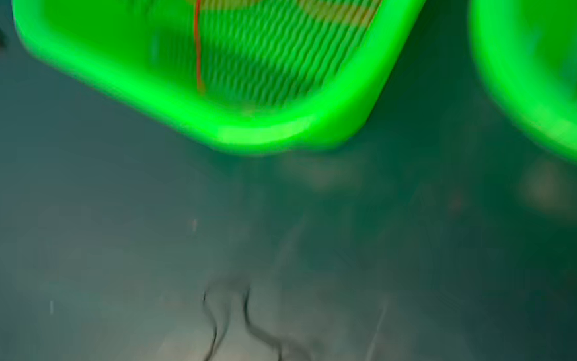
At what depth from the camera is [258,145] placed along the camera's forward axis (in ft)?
0.646

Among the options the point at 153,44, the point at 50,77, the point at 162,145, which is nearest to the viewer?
the point at 162,145

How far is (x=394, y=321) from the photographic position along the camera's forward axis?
241mm

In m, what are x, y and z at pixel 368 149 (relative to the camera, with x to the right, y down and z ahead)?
(0.052, -0.019, 0.279)

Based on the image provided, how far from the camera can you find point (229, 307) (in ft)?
0.924

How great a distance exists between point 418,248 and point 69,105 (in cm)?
31.7

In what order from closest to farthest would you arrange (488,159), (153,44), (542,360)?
(542,360) → (488,159) → (153,44)

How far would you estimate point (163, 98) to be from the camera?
216 millimetres

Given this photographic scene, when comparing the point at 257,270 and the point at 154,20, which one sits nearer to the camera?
the point at 257,270

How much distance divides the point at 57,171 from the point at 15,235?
0.058 metres

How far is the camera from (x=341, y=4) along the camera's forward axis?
1.031ft

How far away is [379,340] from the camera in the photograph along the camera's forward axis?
24.1 centimetres

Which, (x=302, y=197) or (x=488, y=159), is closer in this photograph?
(x=488, y=159)

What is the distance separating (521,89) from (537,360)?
13.1 cm

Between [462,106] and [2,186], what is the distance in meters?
0.378

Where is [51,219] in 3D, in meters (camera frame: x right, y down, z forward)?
(-0.187, 0.029, 0.364)

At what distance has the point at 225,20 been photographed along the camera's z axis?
0.351 m

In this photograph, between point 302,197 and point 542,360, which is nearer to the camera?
point 542,360

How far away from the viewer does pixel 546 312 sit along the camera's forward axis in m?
0.215

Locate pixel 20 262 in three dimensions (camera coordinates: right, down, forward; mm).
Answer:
(-210, 61, 361)

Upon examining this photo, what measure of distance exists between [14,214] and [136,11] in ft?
0.609

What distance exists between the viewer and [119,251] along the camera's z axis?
0.328 metres

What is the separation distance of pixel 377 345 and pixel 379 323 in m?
0.011
